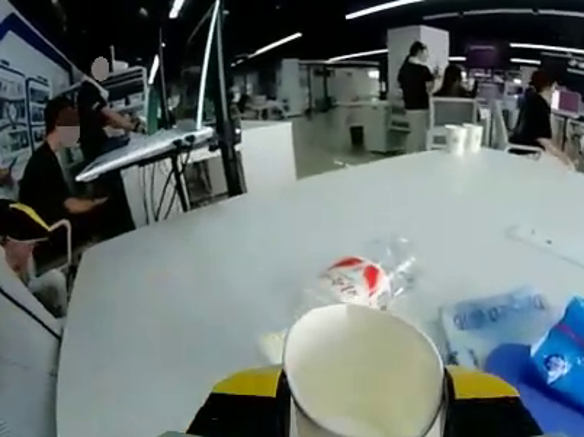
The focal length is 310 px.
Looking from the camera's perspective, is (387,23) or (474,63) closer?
(474,63)

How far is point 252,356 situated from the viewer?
0.771 feet

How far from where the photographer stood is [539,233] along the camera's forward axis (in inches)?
13.28

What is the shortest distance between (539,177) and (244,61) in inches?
209.95

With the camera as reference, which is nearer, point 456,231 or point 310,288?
point 310,288

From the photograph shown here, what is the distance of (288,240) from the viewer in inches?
16.59

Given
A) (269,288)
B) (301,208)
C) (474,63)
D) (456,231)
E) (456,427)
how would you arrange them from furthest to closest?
(474,63) → (301,208) → (456,231) → (269,288) → (456,427)

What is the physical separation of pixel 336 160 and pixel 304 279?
12.783 ft

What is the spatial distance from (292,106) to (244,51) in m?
1.390

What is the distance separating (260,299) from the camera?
0.306 metres

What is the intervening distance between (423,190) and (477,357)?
1.363 feet

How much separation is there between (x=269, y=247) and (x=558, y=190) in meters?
0.620

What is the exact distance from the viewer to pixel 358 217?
1.522 feet

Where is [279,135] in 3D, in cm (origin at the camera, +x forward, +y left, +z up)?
(201.8, 9.7, 55.3)

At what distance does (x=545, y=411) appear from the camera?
0.376 feet

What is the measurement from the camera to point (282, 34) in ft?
15.961

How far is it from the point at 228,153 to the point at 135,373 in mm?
552

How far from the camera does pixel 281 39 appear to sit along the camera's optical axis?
490.8 centimetres

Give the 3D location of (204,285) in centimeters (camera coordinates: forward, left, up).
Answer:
(34.6, 10.6, -7.6)

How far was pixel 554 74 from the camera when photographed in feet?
6.486

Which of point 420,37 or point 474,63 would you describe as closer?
point 474,63

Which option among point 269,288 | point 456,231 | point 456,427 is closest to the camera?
point 456,427

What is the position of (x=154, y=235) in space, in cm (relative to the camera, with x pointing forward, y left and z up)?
(50.8, 24.7, -2.7)
